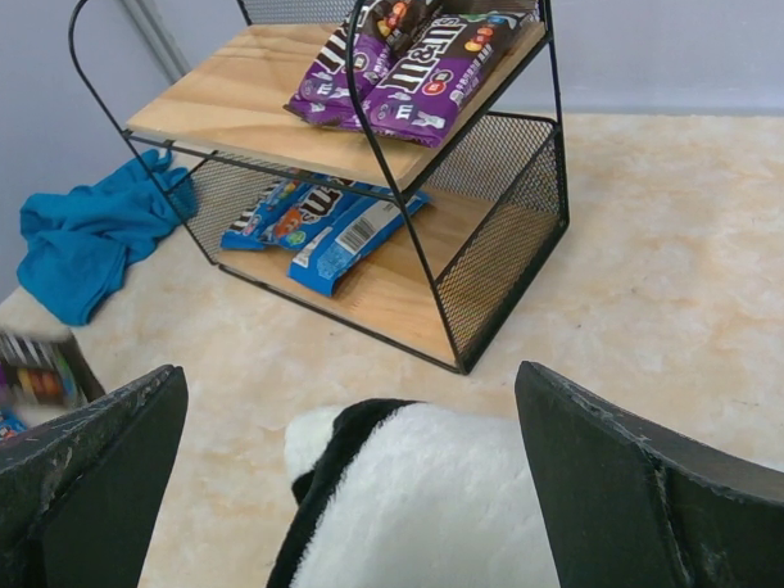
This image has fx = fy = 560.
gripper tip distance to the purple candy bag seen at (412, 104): 18.0 centimeters
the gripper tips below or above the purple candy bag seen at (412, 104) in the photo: below
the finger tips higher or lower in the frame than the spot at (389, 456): higher
